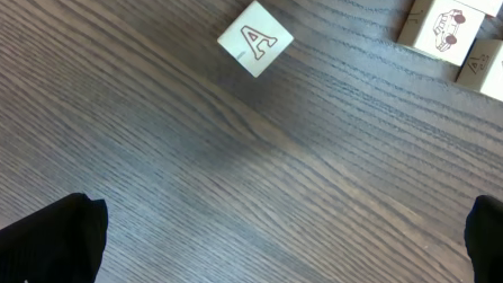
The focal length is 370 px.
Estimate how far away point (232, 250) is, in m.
0.250
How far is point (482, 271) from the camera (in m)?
0.088
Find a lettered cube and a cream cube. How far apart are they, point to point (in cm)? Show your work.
Lettered cube: pixel (442, 25), depth ≈ 19.2 cm
Cream cube: pixel (254, 40), depth ≈ 19.4 cm
Offset across the image ≈ 10.0 cm
Depth offset = 19.4 − 19.2 = 0.2 cm
Straight-line distance = √(offset across the image² + depth offset²) = √(10.0² + 0.2²) = 10.0 cm
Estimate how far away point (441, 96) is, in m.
0.231
